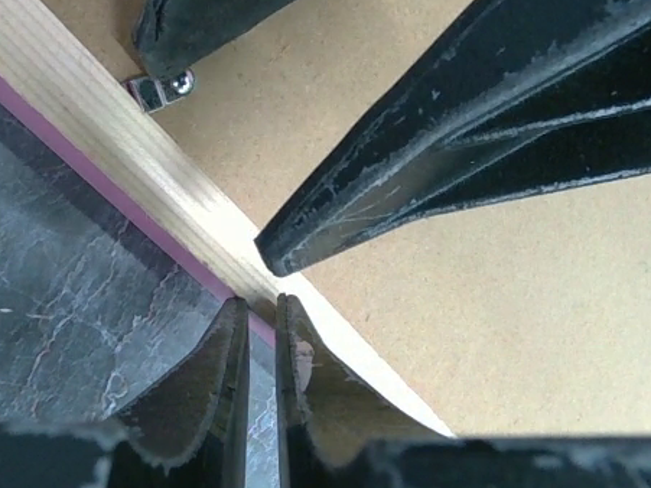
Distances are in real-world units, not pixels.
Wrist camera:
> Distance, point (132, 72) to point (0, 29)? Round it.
3 cm
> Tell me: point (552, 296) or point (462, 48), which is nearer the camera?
point (462, 48)
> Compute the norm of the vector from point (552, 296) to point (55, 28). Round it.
20 cm
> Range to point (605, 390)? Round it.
28 cm
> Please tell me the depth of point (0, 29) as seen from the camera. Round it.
11 cm
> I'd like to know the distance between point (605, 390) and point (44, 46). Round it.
26 cm
